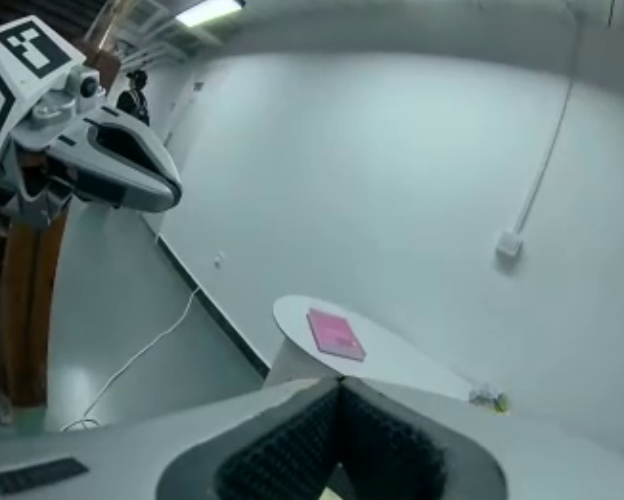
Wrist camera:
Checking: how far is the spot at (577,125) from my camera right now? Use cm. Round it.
85 centimeters from the camera.
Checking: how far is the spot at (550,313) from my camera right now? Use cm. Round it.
88 centimeters from the camera.
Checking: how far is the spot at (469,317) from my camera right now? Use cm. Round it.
108 centimeters from the camera.
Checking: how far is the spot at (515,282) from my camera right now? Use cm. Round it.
98 centimeters from the camera.
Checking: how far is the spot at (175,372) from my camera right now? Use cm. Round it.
144 centimeters from the camera.
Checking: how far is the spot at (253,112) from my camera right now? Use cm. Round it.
213 centimeters from the camera.
